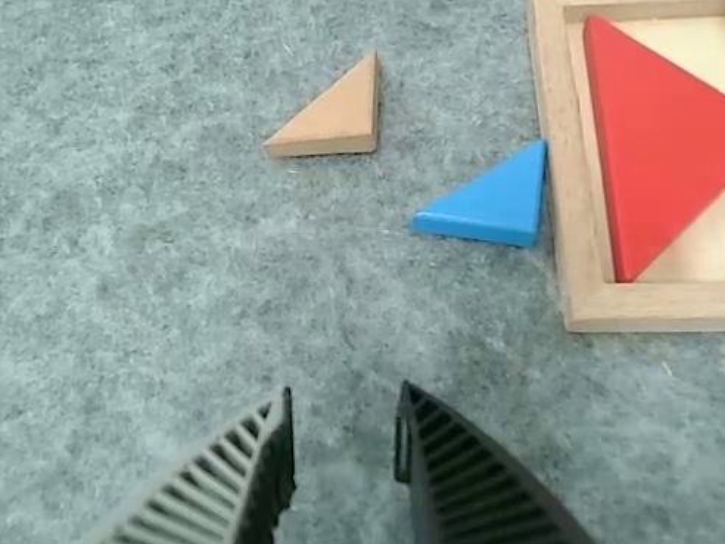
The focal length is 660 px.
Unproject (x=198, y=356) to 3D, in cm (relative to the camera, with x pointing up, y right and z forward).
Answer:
(-2.3, -4.5, 18.3)

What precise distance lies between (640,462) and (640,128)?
9.4 centimetres

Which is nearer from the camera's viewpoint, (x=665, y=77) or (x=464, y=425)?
(x=464, y=425)

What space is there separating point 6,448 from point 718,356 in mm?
187

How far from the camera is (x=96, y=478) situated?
169 mm

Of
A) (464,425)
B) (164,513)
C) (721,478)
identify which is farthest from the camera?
(721,478)

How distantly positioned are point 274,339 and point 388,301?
0.110ft

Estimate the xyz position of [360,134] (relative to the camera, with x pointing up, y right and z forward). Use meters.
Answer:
(0.041, -0.001, 0.201)

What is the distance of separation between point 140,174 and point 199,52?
54mm

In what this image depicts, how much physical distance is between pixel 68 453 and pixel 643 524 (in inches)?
5.68

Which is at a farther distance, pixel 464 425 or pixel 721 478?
pixel 721 478

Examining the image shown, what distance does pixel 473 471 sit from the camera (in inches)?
4.18

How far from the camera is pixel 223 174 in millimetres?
212

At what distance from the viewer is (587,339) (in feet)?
0.579

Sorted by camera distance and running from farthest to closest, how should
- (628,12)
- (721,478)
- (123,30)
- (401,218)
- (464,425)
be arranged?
1. (123,30)
2. (628,12)
3. (401,218)
4. (721,478)
5. (464,425)

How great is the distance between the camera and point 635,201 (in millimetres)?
183

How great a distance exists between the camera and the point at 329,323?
0.185m

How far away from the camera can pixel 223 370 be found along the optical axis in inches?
7.11

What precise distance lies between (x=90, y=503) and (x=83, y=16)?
0.179 m

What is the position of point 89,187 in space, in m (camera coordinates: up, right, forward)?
(0.027, -0.087, 0.214)

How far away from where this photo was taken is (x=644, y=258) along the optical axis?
17.5cm

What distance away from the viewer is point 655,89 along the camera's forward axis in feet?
0.656

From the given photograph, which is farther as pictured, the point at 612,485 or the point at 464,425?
the point at 612,485
